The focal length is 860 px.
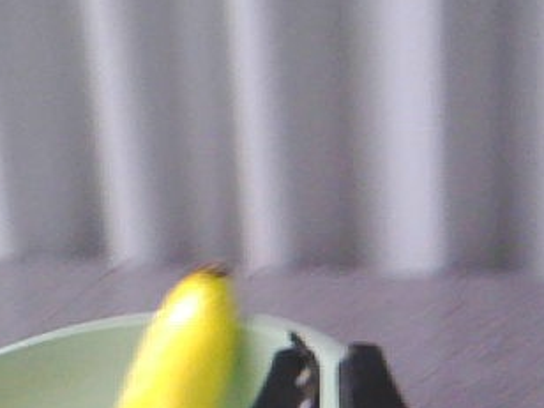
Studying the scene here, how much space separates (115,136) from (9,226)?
15.5cm

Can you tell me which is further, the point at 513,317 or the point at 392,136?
the point at 392,136

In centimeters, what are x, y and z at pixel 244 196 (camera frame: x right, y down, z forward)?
(-2.4, -0.6, 75.3)

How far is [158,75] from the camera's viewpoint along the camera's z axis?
749mm

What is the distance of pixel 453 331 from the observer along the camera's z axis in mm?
605

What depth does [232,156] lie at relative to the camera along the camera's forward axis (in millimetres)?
754

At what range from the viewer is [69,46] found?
77.8 cm

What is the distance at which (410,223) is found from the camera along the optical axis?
2.338 feet

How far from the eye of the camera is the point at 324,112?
714mm

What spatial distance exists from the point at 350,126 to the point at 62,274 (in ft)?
0.968

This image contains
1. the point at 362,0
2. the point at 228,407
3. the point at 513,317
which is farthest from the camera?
the point at 362,0

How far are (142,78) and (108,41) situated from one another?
0.041m

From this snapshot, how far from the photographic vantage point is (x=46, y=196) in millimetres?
830

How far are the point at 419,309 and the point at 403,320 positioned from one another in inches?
0.86

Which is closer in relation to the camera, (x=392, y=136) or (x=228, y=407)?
(x=228, y=407)

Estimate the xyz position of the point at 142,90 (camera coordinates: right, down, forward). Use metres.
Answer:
(-0.112, -0.098, 0.753)

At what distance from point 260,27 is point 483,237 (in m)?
0.251

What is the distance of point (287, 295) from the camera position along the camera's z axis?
0.698 metres

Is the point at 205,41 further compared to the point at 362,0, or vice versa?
the point at 205,41

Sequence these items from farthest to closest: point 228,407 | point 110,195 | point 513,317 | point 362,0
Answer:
point 110,195, point 362,0, point 513,317, point 228,407

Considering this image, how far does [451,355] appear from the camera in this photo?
56.8 centimetres

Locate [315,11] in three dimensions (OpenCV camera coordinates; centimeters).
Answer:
(3.5, -15.4, 68.5)

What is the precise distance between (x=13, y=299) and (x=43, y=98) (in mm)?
184
